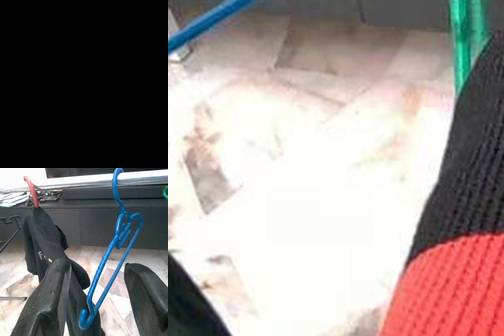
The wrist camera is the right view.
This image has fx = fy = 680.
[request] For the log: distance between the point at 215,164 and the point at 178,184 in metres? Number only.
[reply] 0.07
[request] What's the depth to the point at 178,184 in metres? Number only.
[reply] 1.36
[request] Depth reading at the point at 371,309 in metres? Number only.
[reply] 1.04
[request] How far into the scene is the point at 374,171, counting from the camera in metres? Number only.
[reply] 1.25
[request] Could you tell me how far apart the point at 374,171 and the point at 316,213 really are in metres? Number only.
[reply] 0.13
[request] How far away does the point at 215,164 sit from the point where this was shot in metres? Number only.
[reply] 1.38
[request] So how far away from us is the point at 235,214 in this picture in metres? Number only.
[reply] 1.26
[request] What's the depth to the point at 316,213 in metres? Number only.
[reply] 1.21
